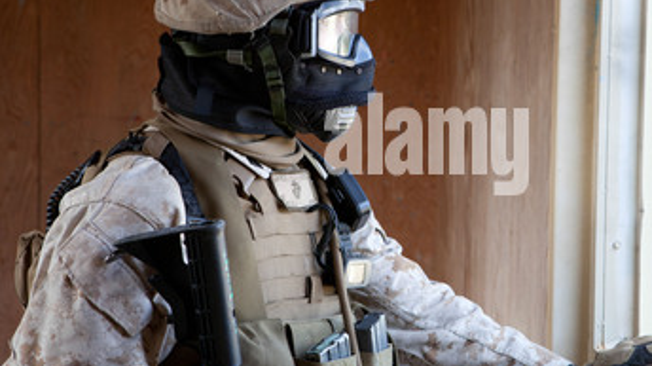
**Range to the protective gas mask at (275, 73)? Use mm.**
Close to 1932 mm.

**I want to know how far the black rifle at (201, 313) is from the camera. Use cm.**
It's 171.6 cm away.

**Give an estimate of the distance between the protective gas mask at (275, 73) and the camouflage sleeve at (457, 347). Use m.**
Around 0.469 m, point to point.

